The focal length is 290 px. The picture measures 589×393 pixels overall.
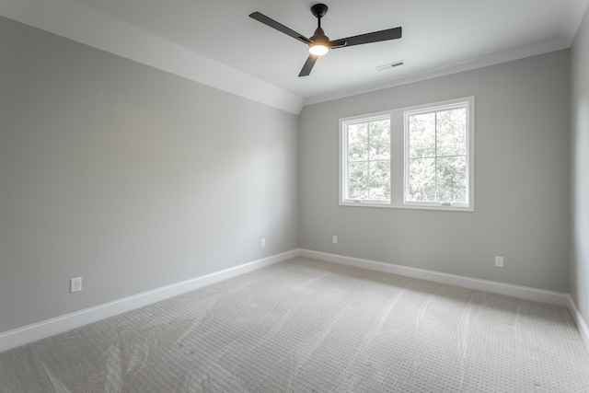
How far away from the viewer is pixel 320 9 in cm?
242

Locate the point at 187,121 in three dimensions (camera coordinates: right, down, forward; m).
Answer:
(-1.29, -0.90, 3.51)

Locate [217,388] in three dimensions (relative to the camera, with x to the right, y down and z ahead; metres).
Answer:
(-0.48, 1.20, 1.82)

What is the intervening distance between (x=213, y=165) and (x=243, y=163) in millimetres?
542

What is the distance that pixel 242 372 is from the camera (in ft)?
6.53

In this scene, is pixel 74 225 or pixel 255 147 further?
pixel 255 147

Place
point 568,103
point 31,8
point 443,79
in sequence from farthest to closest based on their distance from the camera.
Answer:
point 443,79 > point 568,103 > point 31,8

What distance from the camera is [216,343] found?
2352 mm

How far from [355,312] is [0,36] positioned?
3.77 metres

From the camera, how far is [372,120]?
444 centimetres

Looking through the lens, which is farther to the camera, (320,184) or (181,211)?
(320,184)

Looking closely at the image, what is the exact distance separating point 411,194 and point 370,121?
1285mm

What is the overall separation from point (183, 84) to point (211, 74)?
0.38 meters

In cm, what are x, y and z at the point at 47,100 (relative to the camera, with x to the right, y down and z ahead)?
(-208, -81, 245)

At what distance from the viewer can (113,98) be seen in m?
2.87

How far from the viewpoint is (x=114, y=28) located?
2.68 m

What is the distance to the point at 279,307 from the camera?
304 cm

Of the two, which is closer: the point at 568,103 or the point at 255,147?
the point at 568,103

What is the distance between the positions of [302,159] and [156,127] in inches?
102

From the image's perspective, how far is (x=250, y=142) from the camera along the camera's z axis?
435 centimetres

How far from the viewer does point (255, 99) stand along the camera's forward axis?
438 centimetres

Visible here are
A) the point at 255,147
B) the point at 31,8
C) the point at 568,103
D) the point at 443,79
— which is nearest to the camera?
the point at 31,8

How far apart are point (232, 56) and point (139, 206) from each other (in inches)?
78.9
